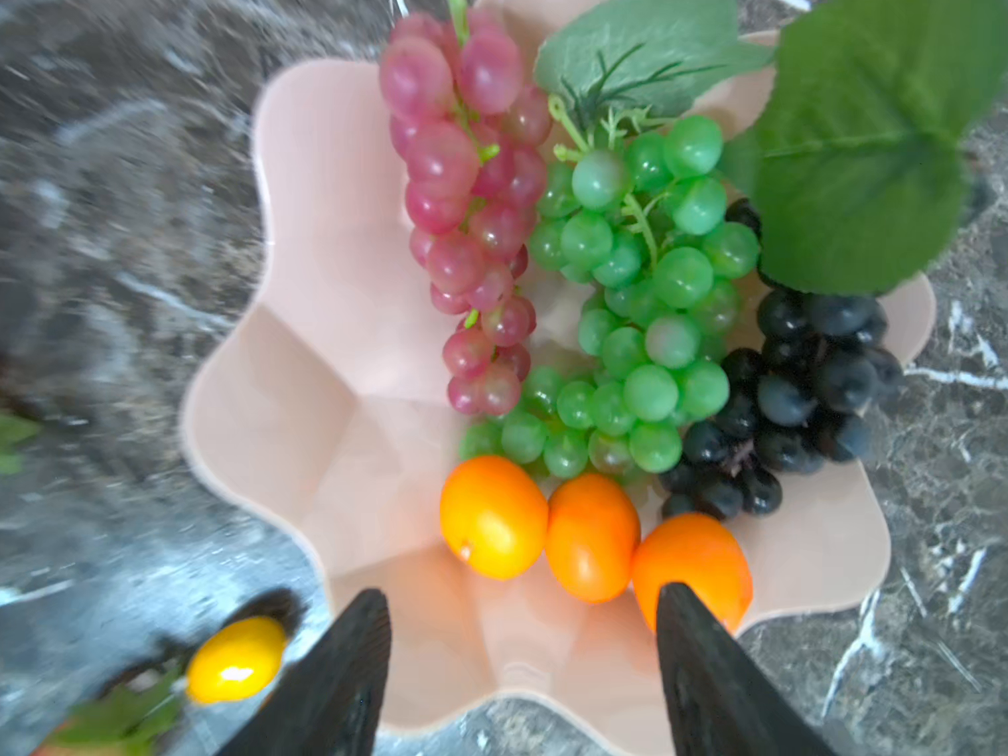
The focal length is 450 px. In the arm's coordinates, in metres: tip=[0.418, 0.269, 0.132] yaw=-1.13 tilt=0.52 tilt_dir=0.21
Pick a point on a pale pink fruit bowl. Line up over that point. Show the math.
Pale pink fruit bowl: pixel (314, 346)
Where the gripper would land: (495, 516)
Offset right in the image ≈ -0.063 m
Offset up in the image ≈ 0.055 m
Image right, in the arm's axes = (cos(yaw), sin(yaw)) = (cos(-1.13), sin(-1.13)) = (0.427, -0.904)
Image up, in the arm's axes = (-sin(yaw), cos(yaw)) = (0.904, 0.427)
Move = offset right × image right + offset up × image up = -0.063 × (0.427, -0.904) + 0.055 × (0.904, 0.427) = (0.023, 0.080) m
Target = tip + move = (0.418, 0.269) + (0.023, 0.080) = (0.441, 0.349) m
Length of the move = √(0.023² + 0.080²) = 0.083 m
Already lined up (within 0.02 m)? 0.083 ≥ 0.02, so no
